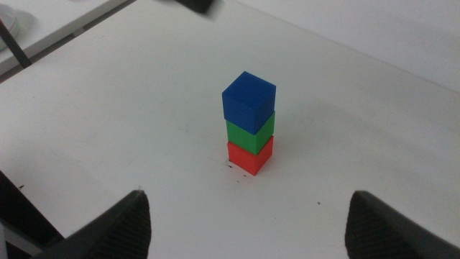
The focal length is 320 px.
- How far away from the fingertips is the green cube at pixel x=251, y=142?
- About 318 mm
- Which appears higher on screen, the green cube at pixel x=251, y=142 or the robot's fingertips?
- The green cube at pixel x=251, y=142
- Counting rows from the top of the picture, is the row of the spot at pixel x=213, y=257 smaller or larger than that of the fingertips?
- Larger
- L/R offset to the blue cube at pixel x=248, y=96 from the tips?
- Right by 14 mm
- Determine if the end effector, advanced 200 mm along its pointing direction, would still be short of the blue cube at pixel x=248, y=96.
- Yep
